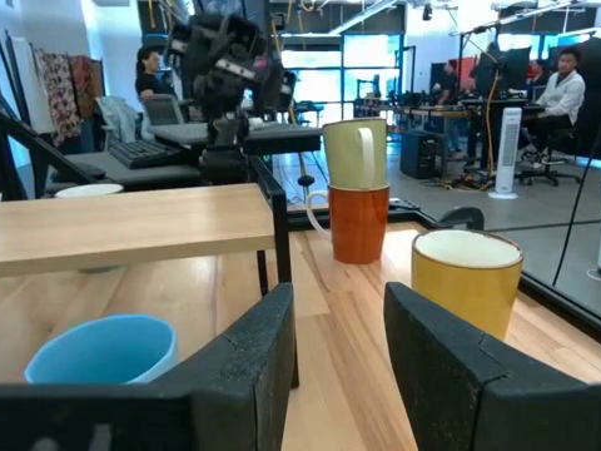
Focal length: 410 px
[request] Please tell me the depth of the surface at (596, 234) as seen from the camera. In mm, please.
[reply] 3068 mm
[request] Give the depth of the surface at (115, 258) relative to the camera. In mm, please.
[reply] 298 mm
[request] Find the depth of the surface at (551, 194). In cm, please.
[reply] 385.8 cm
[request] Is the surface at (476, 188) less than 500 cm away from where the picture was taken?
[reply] Yes
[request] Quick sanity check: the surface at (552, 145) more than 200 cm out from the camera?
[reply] Yes
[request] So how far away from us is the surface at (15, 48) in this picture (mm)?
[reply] 3850 mm
